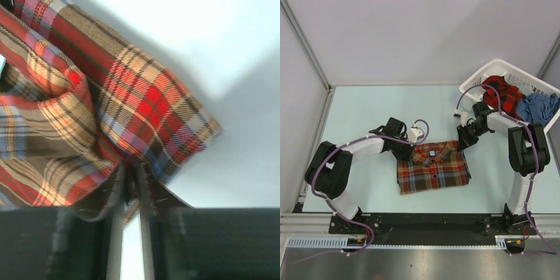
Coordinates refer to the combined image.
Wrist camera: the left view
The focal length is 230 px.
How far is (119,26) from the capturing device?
141 mm

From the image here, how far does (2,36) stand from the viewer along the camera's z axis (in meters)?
0.14

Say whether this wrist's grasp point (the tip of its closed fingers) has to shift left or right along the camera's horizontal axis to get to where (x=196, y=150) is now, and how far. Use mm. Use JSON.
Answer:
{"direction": "right", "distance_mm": 39}

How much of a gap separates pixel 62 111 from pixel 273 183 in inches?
5.16

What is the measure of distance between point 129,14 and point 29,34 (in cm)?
6.1

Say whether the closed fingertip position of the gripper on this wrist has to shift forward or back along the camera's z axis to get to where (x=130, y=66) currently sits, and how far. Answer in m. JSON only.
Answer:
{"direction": "back", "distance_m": 0.025}

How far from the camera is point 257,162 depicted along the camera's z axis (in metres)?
0.13

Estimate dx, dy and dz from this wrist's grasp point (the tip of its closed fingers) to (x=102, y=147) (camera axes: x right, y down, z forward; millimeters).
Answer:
(-17, -11, 4)

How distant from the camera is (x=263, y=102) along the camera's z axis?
121 mm

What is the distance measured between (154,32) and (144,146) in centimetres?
6.7

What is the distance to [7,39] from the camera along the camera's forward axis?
13.6 cm

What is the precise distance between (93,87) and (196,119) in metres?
0.06

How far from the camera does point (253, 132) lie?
0.424ft

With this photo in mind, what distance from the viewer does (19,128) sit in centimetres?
16.2

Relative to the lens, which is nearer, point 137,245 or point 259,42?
point 259,42

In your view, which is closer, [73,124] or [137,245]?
[73,124]

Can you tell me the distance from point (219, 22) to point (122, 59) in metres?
0.05

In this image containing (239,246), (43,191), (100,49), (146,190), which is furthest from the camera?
(43,191)

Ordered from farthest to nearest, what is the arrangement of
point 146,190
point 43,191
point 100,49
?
point 43,191, point 100,49, point 146,190

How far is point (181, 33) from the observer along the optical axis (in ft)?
0.41

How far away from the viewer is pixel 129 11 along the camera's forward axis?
0.13m

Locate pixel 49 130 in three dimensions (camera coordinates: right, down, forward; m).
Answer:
(-0.060, -0.006, 0.147)

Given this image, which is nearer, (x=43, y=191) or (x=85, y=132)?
(x=85, y=132)

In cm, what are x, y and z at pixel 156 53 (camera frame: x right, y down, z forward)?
(0.9, -5.2, 13.7)

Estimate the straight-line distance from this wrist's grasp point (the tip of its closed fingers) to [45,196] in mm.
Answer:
90

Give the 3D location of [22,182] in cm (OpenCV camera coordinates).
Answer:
(-10.8, 3.9, 20.3)
